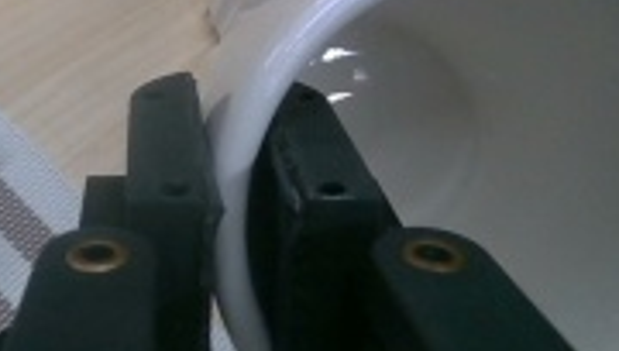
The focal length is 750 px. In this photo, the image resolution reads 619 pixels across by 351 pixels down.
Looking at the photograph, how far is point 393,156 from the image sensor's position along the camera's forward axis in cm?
17.5

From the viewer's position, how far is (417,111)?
0.17 m

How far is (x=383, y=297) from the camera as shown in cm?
7.3

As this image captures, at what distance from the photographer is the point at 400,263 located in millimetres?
74

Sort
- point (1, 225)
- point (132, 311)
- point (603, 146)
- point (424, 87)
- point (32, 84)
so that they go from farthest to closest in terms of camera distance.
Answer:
point (32, 84) → point (1, 225) → point (424, 87) → point (603, 146) → point (132, 311)

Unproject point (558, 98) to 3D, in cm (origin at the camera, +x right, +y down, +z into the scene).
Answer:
(4.1, -1.4, 13.8)

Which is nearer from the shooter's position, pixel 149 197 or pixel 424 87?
pixel 149 197

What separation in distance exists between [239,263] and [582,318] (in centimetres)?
7.2

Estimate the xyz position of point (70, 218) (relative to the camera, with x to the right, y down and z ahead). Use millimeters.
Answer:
(-68, 13, 208)

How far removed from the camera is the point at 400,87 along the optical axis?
169mm

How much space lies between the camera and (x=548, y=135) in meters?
0.15

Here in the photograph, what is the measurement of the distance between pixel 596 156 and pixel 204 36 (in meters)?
0.16

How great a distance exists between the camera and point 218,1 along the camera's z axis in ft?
0.83

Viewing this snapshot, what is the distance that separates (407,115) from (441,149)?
11 millimetres

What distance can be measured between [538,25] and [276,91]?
0.176 feet

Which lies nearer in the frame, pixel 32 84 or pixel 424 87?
pixel 424 87

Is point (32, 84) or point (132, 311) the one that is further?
point (32, 84)

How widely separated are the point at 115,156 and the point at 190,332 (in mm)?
153

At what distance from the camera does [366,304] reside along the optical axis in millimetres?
79

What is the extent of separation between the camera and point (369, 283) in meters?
0.08

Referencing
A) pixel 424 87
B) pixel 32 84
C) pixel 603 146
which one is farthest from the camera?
pixel 32 84

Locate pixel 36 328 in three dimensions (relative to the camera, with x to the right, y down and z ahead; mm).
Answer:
(-23, 13, 60)
